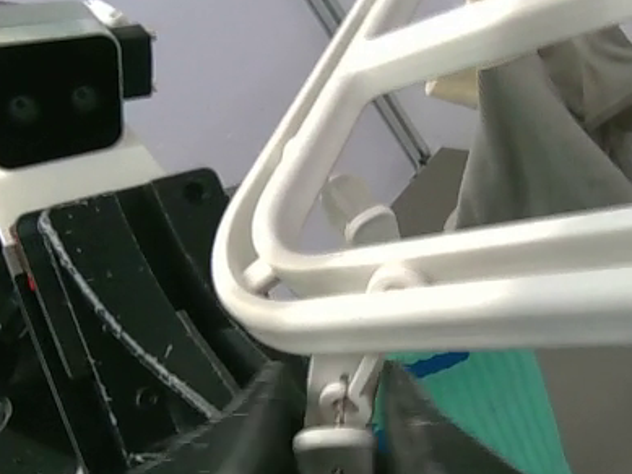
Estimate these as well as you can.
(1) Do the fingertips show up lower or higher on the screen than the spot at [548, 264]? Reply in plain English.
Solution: In the camera image, the fingertips appear lower than the spot at [548, 264].
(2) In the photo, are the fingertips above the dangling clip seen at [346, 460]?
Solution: Yes.
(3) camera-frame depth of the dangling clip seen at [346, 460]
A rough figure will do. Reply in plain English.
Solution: It's about 131 mm away.
